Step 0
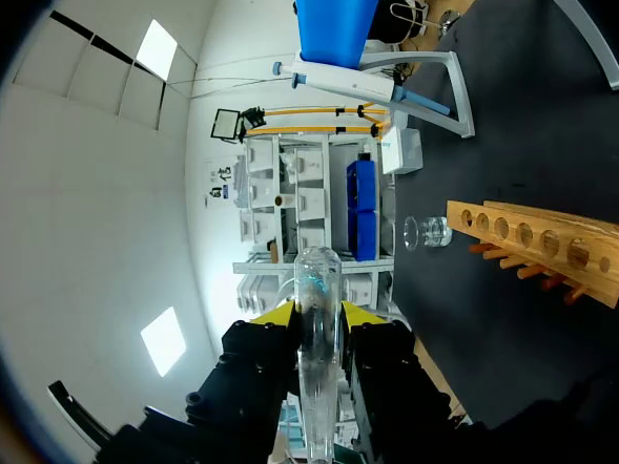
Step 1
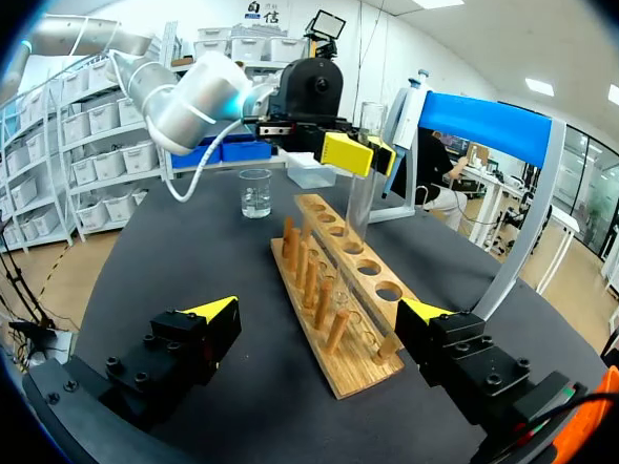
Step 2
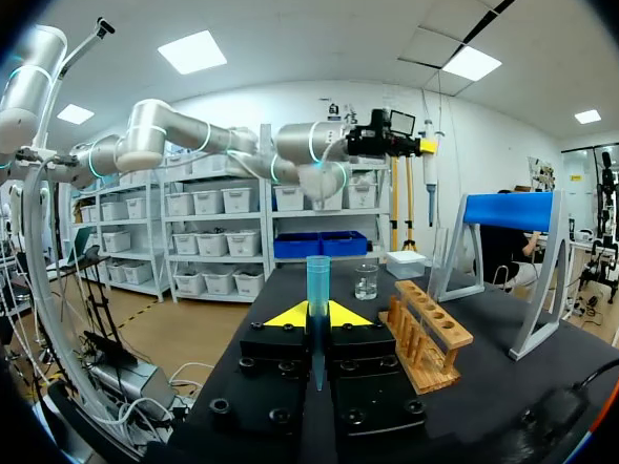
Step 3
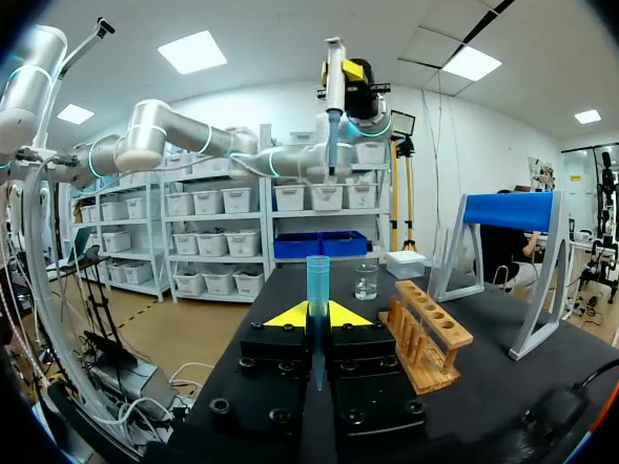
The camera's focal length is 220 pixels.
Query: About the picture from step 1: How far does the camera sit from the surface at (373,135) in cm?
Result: 15.7
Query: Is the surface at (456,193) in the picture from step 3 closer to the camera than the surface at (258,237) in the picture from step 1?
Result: No.
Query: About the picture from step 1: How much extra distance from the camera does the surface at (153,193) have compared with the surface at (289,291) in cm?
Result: 25.9
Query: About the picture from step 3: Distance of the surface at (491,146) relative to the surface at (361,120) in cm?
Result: 350.4
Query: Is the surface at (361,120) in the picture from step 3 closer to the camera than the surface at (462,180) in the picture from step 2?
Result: Yes.
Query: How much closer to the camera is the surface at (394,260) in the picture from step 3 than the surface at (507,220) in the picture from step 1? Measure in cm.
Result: 113.6
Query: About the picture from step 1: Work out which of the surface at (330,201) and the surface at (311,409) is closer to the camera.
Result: surface at (311,409)
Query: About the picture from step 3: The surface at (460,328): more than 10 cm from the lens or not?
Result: Yes.
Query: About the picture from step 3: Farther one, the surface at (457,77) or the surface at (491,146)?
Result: surface at (491,146)
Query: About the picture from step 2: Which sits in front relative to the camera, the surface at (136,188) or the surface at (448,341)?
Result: surface at (448,341)
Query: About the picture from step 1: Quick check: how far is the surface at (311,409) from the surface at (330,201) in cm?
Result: 43.2
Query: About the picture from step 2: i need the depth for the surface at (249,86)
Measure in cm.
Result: 233.3
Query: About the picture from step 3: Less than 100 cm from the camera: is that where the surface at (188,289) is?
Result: No.
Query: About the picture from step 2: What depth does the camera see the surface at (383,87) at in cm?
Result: 232.6
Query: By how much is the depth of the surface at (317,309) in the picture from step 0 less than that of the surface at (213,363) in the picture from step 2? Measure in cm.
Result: 106.3
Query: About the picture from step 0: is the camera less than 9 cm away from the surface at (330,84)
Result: No.
